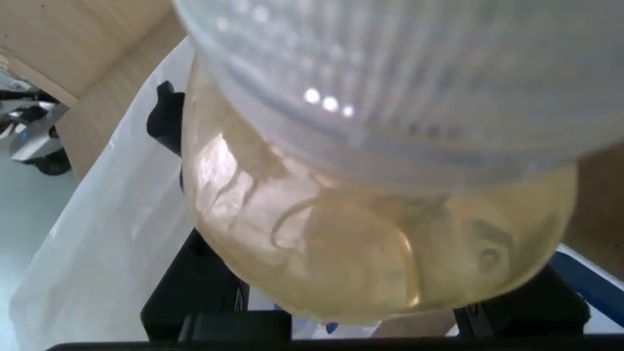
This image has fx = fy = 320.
depth to the spot at pixel <136, 129> ... 23.6 cm
straight-line distance the spot at pixel <67, 228> to the spot at pixel <136, 129> ... 8.2 cm
depth to the spot at pixel <169, 211> ... 26.8 cm
camera range to the spot at pixel <132, 52> ... 54.4 cm
